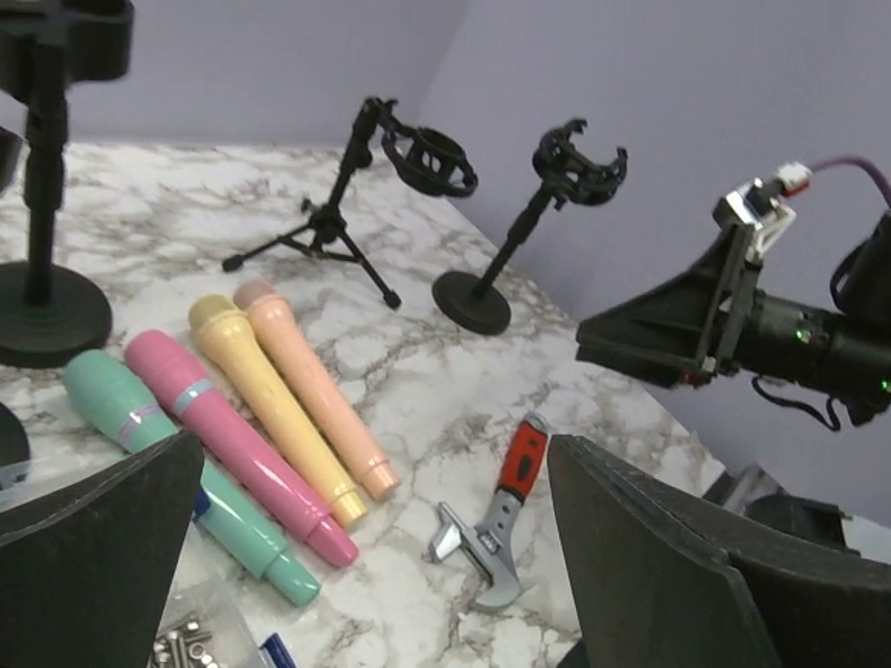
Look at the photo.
camera-to-tripod stand seen at column 33, row 314 distance - 456 mm.
left or right from the jaws to the tripod stand seen at column 33, row 314 - Left.
